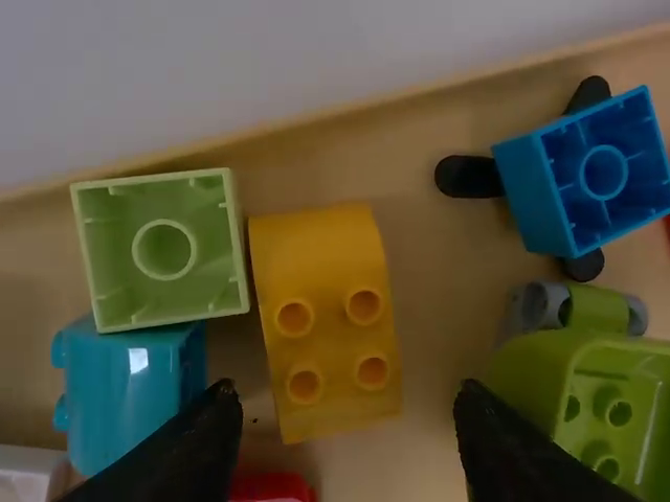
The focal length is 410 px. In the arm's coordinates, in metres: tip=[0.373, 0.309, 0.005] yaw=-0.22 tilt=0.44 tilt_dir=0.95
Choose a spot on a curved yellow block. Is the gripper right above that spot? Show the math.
Curved yellow block: at (333, 337)
Going straight down, the gripper lands at: (342, 394)
Error right in the image ≈ -0.001 m
Error up in the image ≈ 0.014 m
Image right, in the arm's axes = (cos(yaw), sin(yaw)) = (cos(-0.22), sin(-0.22)) = (0.976, -0.218)
Image up, in the arm's axes = (-sin(yaw), cos(yaw)) = (0.218, 0.976)
Move = error right × image right + error up × image up = -0.001 × (0.976, -0.218) + 0.014 × (0.218, 0.976) = (0.002, 0.014) m
Target = tip + move = (0.373, 0.309) + (0.002, 0.014) = (0.375, 0.323) m
Distance to move = √(0.002² + 0.014²) = 0.014 m
Lined up (within 0.02 m)? 0.014 < 0.02, so yes
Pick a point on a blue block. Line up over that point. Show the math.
Blue block: at (602, 173)
Going straight down, the gripper lands at: (342, 394)
Error right in the image ≈ 0.067 m
Error up in the image ≈ 0.054 m
Image right, in the arm's axes = (cos(yaw), sin(yaw)) = (cos(-0.22), sin(-0.22)) = (0.976, -0.218)
Image up, in the arm's axes = (-sin(yaw), cos(yaw)) = (0.218, 0.976)
Move = error right × image right + error up × image up = 0.067 × (0.976, -0.218) + 0.054 × (0.218, 0.976) = (0.077, 0.038) m
Target = tip + move = (0.373, 0.309) + (0.077, 0.038) = (0.450, 0.347) m
Distance to move = √(0.077² + 0.038²) = 0.086 m
Lined up before moving (within 0.02 m)? 0.086 ≥ 0.02, so no
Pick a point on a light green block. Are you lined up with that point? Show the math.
Light green block: at (162, 252)
Going straight down, the gripper lands at: (342, 394)
Error right in the image ≈ -0.041 m
Error up in the image ≈ 0.035 m
Image right, in the arm's axes = (cos(yaw), sin(yaw)) = (cos(-0.22), sin(-0.22)) = (0.976, -0.218)
Image up, in the arm's axes = (-sin(yaw), cos(yaw)) = (0.218, 0.976)
Move = error right × image right + error up × image up = -0.041 × (0.976, -0.218) + 0.035 × (0.218, 0.976) = (-0.032, 0.043) m
Target = tip + move = (0.373, 0.309) + (-0.032, 0.043) = (0.341, 0.352) m
Distance to move = √((-0.032)² + 0.043²) = 0.054 m
Lined up (within 0.02 m)? 0.054 ≥ 0.02, so no
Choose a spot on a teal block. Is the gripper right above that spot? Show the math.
Teal block: at (131, 388)
Going straight down, the gripper lands at: (342, 394)
Error right in the image ≈ -0.046 m
Error up in the image ≈ 0.007 m
Image right, in the arm's axes = (cos(yaw), sin(yaw)) = (cos(-0.22), sin(-0.22)) = (0.976, -0.218)
Image up, in the arm's axes = (-sin(yaw), cos(yaw)) = (0.218, 0.976)
Move = error right × image right + error up × image up = -0.046 × (0.976, -0.218) + 0.007 × (0.218, 0.976) = (-0.043, 0.017) m
Target = tip + move = (0.373, 0.309) + (-0.043, 0.017) = (0.330, 0.326) m
Distance to move = √((-0.043)² + 0.017²) = 0.046 m
Lined up (within 0.02 m)? 0.046 ≥ 0.02, so no
